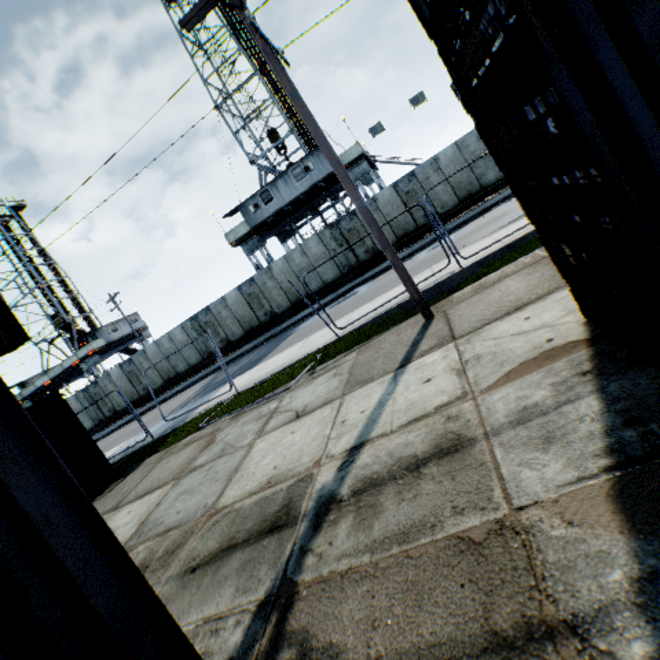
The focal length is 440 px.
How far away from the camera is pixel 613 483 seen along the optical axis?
301 cm

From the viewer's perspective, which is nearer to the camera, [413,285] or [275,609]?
[275,609]

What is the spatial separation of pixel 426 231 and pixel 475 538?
22616 millimetres

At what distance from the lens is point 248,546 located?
15.7ft

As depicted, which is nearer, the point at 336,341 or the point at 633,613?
the point at 633,613

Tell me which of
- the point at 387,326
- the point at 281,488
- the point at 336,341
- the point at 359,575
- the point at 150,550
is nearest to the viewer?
the point at 359,575

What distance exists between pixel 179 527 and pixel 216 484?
0.92 metres

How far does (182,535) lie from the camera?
6033mm

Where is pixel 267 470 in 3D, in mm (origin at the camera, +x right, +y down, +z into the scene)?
(-932, 2064, 6448)

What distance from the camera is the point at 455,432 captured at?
4.59 meters

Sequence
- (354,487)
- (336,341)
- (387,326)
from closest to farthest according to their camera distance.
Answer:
(354,487) < (387,326) < (336,341)

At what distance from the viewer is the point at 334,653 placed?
9.66 ft

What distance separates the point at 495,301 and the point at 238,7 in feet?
23.1

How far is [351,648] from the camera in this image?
292cm

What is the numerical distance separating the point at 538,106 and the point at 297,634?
4111 millimetres

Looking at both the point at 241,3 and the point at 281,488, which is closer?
the point at 281,488

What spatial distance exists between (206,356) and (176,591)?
25.0 m

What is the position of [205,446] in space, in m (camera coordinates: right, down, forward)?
(-2.84, 2.64, 9.85)

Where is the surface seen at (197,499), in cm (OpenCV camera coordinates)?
(-214, 273, 699)

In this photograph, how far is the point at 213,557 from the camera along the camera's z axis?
16.3 ft

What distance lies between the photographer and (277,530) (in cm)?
477

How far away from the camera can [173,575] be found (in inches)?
201

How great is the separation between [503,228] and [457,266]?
2.30 m
